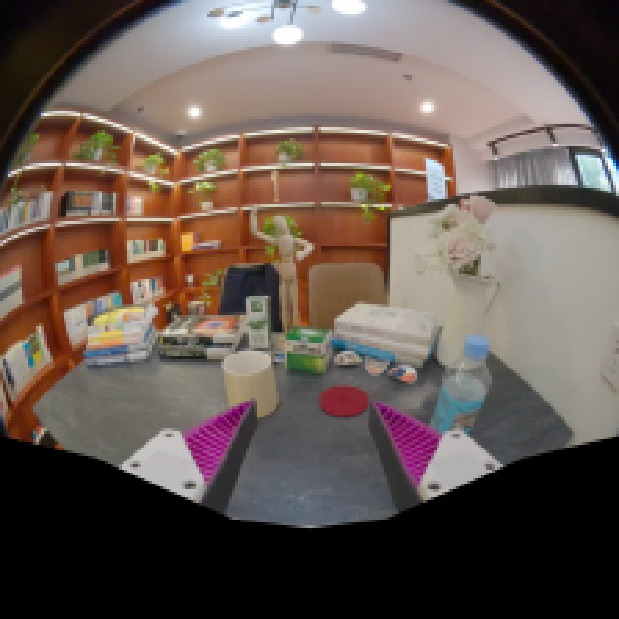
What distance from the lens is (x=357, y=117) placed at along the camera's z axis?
195.4 cm

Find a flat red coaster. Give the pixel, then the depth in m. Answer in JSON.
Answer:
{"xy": [344, 402], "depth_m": 0.398}

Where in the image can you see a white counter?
(540, 277)

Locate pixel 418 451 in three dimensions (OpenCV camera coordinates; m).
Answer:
(0.048, 0.064, 0.085)

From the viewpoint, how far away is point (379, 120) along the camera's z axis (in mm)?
1959

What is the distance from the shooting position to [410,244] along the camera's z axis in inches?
42.75

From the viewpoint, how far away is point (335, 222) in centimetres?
242.6

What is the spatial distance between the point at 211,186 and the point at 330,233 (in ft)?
4.581

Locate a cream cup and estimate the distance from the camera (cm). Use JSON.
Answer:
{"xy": [252, 379], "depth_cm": 34.1}

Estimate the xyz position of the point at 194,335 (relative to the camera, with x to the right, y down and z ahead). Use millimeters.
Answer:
(-301, 71, 572)

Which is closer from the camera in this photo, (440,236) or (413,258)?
(440,236)

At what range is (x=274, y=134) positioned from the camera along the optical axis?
2.040m

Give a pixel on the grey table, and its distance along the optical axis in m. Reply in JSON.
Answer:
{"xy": [305, 457], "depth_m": 0.283}

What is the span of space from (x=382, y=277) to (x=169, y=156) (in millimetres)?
2737

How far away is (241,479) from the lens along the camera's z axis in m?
0.239

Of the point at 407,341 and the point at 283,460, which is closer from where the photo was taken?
the point at 283,460

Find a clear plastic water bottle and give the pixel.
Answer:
(465,388)

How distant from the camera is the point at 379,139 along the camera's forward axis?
2.132 metres

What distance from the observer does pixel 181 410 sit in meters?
0.358

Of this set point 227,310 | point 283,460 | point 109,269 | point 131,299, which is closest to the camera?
point 283,460

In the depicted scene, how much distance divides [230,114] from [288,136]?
0.710 metres

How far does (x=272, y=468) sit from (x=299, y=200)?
2498 millimetres
